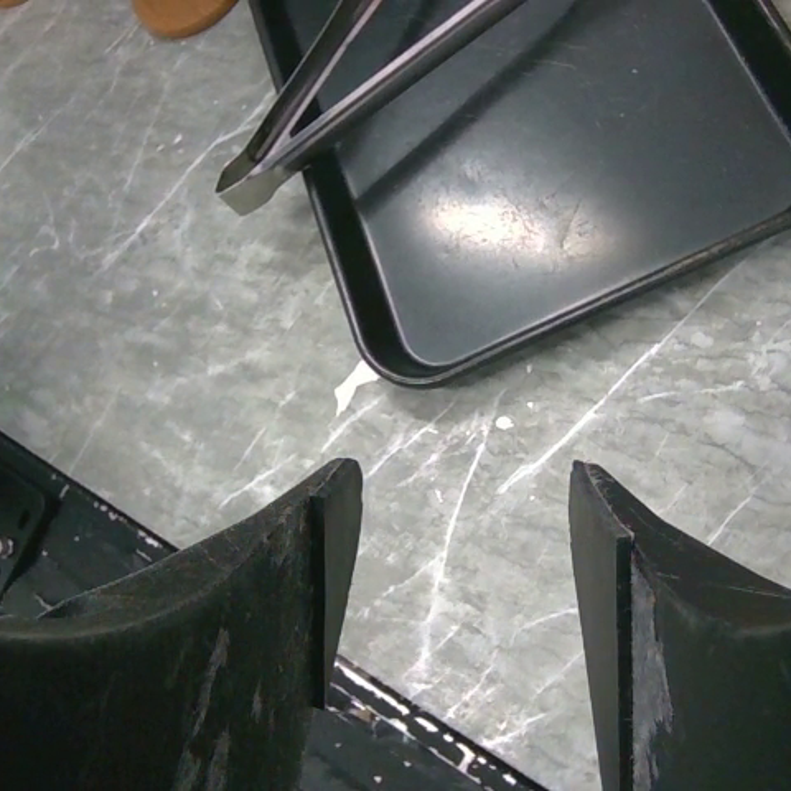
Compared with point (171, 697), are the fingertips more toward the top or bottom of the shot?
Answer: top
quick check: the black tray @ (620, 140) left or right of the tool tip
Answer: right
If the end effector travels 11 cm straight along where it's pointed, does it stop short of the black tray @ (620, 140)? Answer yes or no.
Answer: yes
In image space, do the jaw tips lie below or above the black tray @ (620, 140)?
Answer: below
